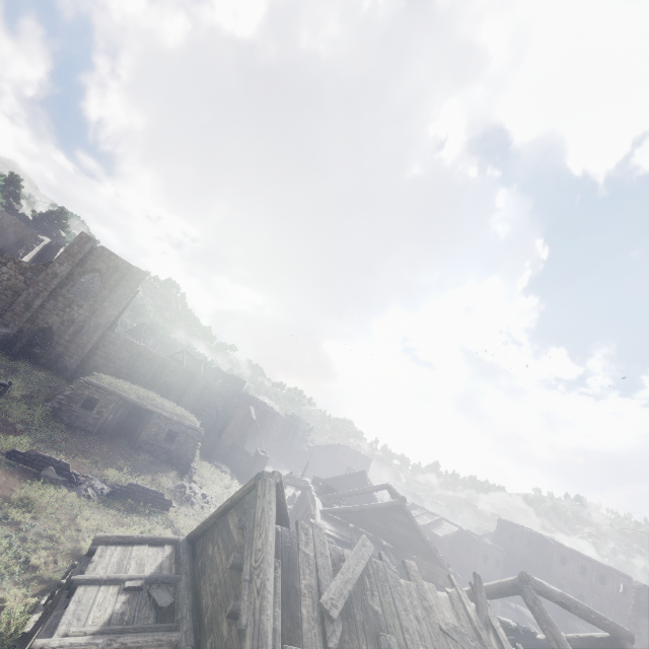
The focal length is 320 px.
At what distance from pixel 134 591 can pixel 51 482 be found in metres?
11.1

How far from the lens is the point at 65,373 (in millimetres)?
26391

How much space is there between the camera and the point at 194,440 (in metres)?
23.6

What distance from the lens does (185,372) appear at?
3150 centimetres

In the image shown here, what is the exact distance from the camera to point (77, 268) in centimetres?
2755

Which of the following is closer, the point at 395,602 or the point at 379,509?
the point at 395,602

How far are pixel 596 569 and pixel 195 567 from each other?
47.6m

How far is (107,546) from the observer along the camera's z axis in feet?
30.2

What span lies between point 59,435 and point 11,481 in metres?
5.21

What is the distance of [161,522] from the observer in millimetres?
16344

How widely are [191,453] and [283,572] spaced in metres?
19.9

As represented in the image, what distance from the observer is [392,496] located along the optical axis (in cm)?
2442

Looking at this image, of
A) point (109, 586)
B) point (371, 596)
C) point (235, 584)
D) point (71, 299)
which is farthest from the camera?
point (71, 299)

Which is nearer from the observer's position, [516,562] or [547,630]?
[547,630]

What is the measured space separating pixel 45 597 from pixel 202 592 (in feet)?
22.6

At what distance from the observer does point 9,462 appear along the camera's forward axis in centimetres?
1459

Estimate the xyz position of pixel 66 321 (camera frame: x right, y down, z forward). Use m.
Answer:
(-21.36, -0.21, 26.86)

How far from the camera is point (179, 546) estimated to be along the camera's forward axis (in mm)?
9727

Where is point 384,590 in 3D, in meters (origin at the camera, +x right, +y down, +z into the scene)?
(1.31, 5.79, 7.05)

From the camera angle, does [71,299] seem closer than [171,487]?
No

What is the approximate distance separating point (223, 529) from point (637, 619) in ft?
110

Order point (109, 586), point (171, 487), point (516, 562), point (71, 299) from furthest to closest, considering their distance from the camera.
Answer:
point (516, 562)
point (71, 299)
point (171, 487)
point (109, 586)

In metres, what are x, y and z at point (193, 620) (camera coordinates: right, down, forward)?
(-2.74, 6.17, 6.78)
